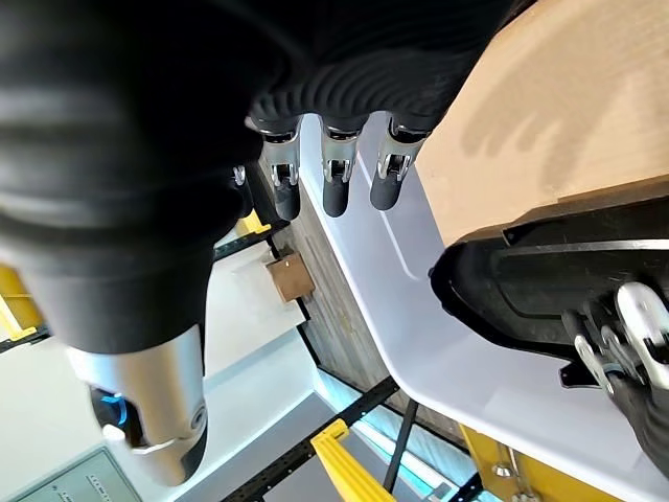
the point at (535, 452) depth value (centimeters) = 28
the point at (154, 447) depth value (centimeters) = 8
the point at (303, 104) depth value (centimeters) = 8
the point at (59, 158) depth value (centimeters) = 4
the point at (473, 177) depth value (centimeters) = 34
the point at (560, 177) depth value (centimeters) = 27
